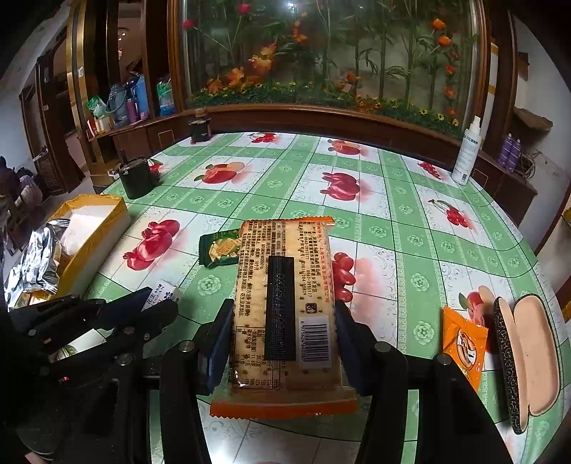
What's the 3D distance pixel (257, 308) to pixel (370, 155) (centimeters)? 44.5 cm
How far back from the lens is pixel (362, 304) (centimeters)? 18.1 cm
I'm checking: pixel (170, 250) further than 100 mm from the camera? yes
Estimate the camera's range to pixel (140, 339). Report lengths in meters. 0.101 m
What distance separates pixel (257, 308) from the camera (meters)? 0.110 m
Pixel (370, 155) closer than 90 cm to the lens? yes
